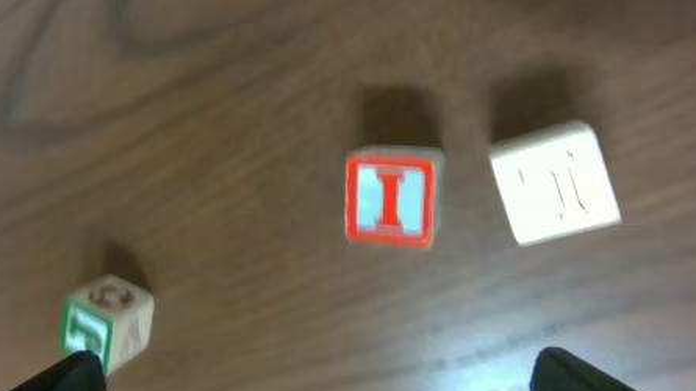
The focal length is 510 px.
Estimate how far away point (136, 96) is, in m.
0.23
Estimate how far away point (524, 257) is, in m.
0.19
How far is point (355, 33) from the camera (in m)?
0.19
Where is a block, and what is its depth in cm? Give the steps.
Position in the image: (108, 307)
Edges: (66, 302), (147, 342)
Span in the image = sqrt((147 - 66)**2 + (342 - 302)**2) = 90 px
Physical span ~ 4.3 cm
Depth = focal length * physical span / span in the image = 510 * 4.3 / 90 = 24.4 cm
